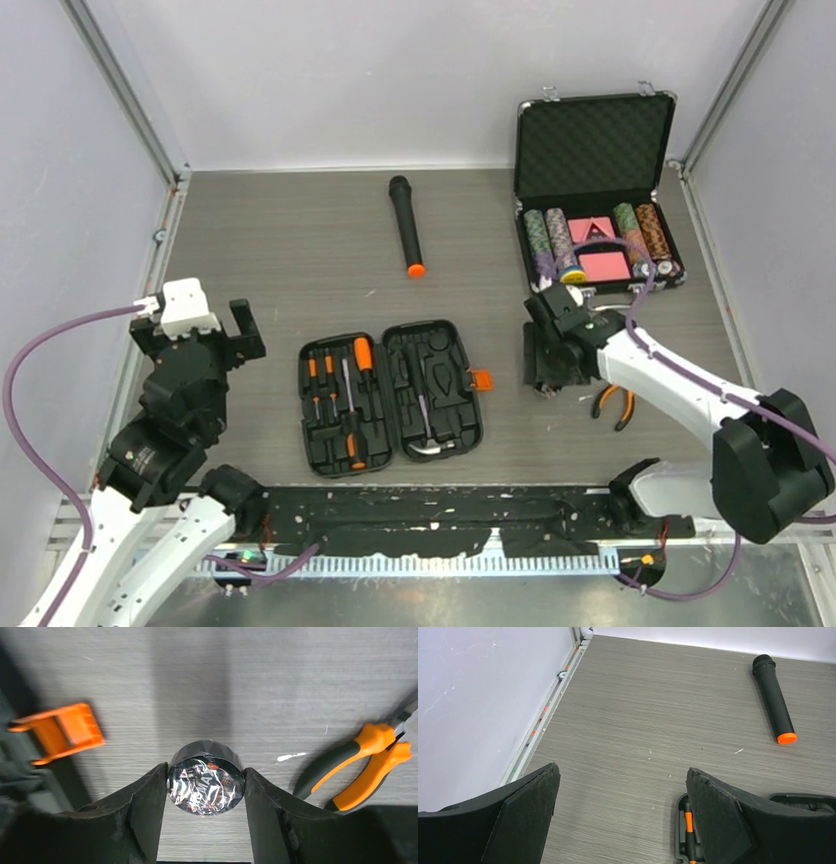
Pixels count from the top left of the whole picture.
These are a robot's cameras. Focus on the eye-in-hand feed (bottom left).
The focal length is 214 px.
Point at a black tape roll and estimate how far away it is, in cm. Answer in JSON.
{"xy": [205, 782], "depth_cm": 13.1}
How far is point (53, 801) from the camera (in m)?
0.18
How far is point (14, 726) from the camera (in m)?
0.15
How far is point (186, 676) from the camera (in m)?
0.16
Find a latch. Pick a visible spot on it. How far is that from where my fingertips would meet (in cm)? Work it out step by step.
Where the fingertips would meet: at (205, 770), depth ≈ 14.9 cm
Latch: at (59, 731), depth ≈ 16.9 cm
Ahead = object depth − fingertip depth = 16.9 − 14.9 = 2.0 cm
Right of the fingertips ≈ -11.8 cm
Down from the fingertips ≈ -2.8 cm
Distance = √(ahead² + right² + down²) = √(2.0² + (-11.8)² + (-2.8)²) = 12.3 cm
